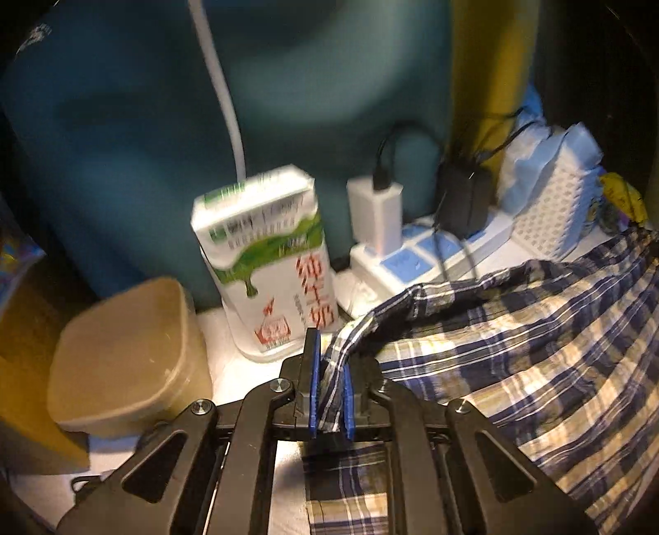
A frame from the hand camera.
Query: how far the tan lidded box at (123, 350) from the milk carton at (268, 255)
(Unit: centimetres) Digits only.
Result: 12.6
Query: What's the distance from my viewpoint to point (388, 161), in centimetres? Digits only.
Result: 17.7
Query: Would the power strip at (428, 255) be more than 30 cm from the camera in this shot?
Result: No
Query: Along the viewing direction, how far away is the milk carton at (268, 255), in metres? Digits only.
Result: 0.133
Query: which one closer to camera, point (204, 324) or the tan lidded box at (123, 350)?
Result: tan lidded box at (123, 350)
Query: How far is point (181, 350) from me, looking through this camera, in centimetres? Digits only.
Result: 12.6
